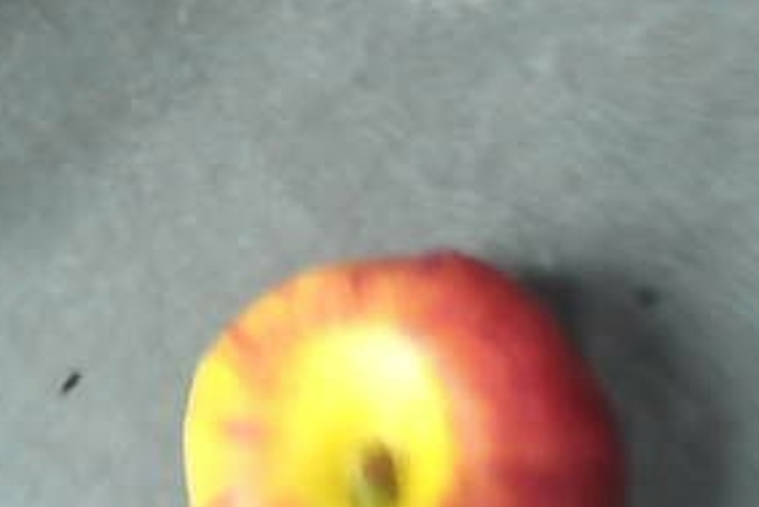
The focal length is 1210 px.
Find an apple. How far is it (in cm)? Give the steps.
Location: (406, 446)
Edge pixels: (189, 502), (620, 452)
Span in pixels = √((620 - 189)² + (502 - 452)²) = 434 px
True span ≈ 6.8 cm
Distance from the camera = focal length × true span / span in pixels = 1210 × 6.8 / 434 = 19.0 cm
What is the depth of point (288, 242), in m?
0.259
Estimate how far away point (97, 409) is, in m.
0.259
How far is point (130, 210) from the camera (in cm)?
26.9
